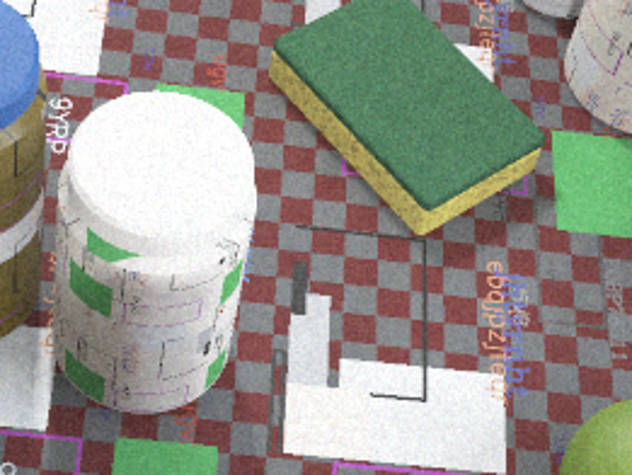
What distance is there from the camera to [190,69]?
0.810 m

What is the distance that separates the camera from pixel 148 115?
24.93 inches

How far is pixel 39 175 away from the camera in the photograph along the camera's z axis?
650 mm

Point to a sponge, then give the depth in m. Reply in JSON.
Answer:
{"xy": [405, 107], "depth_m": 0.782}

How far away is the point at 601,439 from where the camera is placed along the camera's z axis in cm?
65.9

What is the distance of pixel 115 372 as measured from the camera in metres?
0.672

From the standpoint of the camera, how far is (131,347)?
0.657 meters

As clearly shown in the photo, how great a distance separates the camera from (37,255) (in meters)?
0.691

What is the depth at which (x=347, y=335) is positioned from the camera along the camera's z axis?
73.6cm
